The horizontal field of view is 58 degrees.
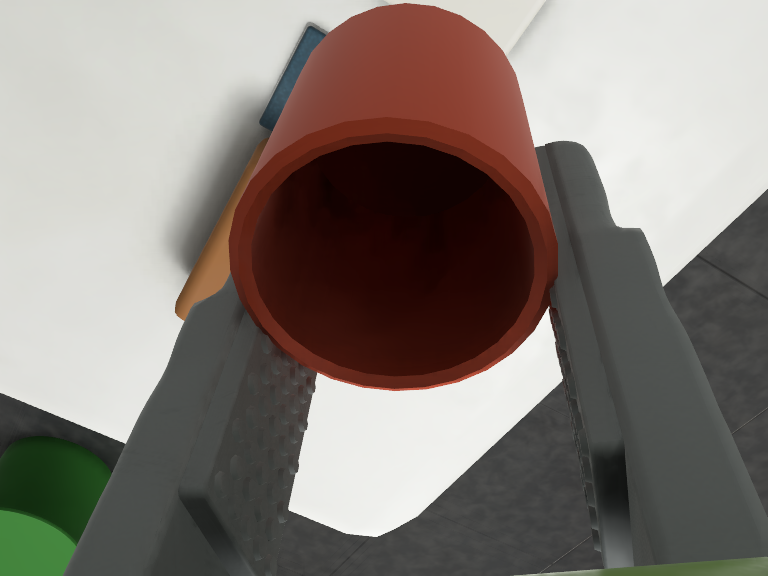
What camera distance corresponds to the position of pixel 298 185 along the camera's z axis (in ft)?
0.405

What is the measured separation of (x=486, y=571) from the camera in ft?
6.823

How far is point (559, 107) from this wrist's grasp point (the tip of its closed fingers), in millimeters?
237

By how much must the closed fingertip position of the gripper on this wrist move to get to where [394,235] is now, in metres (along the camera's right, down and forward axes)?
(-0.007, 0.010, -0.008)

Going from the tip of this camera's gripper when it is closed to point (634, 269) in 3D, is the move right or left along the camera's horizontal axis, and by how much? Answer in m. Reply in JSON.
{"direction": "right", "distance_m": 0.023}

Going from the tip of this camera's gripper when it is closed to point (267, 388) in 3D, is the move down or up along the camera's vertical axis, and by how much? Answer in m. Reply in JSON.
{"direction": "down", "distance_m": 0.034}

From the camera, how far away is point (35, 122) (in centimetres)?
38.1

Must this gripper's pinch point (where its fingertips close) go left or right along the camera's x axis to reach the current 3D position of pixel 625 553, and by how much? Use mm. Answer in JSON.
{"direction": "right", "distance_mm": 19}

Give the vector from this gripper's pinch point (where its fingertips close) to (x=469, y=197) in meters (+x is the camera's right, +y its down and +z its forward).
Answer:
(0.008, 0.002, -0.006)

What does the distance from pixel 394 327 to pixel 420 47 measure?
43 millimetres

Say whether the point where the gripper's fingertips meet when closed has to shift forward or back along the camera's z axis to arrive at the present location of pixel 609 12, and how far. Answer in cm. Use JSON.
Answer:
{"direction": "forward", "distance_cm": 18.3}

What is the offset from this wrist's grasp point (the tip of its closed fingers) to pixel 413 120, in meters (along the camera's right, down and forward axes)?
(-0.005, 0.001, -0.064)

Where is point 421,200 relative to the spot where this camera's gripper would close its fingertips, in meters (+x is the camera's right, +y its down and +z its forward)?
(-0.001, 0.002, -0.005)

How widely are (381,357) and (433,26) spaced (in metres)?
0.053

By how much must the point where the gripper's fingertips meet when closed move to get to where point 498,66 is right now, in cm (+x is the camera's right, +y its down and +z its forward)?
(1.0, -1.6, -3.2)

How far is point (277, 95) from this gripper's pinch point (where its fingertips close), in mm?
236

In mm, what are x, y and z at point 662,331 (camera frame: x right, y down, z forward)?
(31, 5, 79)

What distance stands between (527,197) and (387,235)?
0.054m

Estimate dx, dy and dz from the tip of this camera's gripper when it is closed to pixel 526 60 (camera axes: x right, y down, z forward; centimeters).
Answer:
(6.1, -9.2, 19.8)

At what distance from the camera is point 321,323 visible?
109 mm
